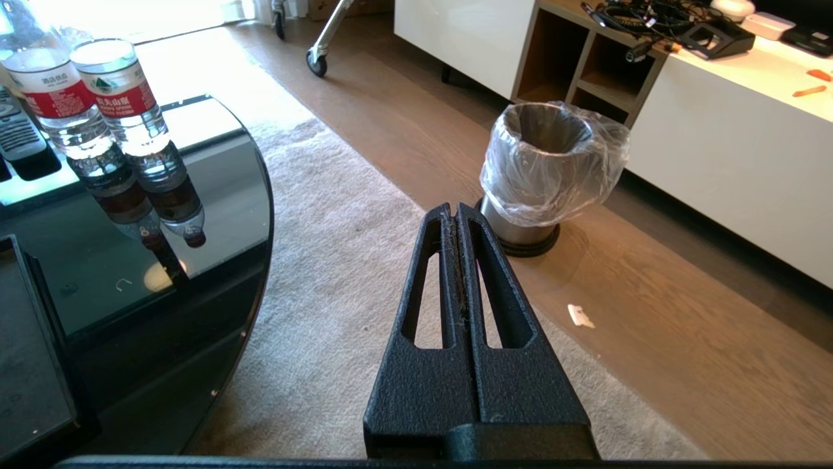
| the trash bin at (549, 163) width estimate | 26.5 centimeters |
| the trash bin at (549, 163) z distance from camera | 84.2 centimeters |
